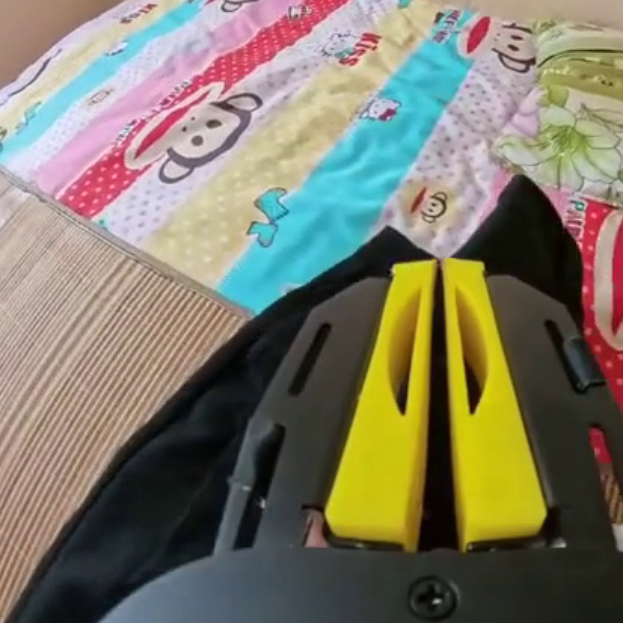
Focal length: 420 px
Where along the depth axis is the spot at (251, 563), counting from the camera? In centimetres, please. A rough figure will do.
Approximately 5 centimetres
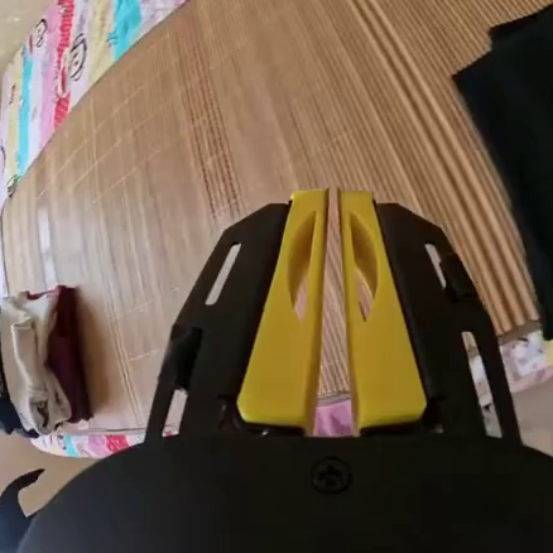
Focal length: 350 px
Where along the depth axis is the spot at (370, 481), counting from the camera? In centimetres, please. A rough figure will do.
Approximately 5 centimetres
